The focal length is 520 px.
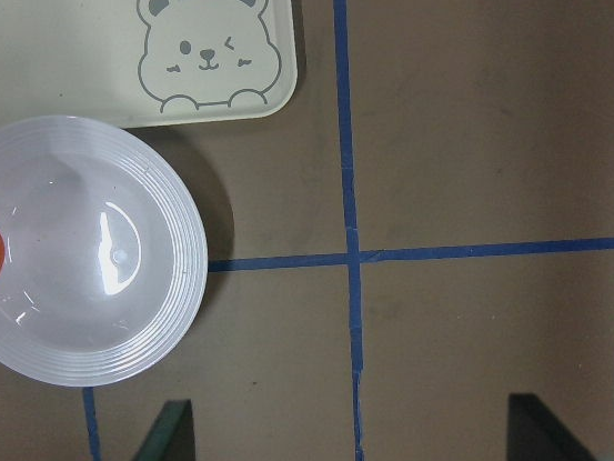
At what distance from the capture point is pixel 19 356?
435 mm

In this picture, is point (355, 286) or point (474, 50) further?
point (355, 286)

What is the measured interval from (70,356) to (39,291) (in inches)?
2.43

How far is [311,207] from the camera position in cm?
43.4

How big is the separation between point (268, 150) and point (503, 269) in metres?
0.222

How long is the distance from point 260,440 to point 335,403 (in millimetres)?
79

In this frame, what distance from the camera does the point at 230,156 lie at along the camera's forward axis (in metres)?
0.428

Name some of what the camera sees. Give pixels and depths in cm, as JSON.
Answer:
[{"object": "plate", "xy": [96, 288], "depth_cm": 44.8}]

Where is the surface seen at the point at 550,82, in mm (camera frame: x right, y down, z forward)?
(193, -117, 408)

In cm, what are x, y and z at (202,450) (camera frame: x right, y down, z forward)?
(-9.7, 20.3, 48.1)

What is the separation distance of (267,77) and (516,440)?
0.338 meters

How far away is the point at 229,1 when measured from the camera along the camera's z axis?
0.402 meters

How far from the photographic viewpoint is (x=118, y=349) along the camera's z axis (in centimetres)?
43.7

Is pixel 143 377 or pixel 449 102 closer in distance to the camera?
pixel 449 102

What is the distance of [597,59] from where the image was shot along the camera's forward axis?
0.403 meters

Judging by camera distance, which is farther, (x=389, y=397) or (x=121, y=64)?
(x=389, y=397)

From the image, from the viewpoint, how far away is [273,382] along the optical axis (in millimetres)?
465

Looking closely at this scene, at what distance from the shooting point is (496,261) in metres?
0.437
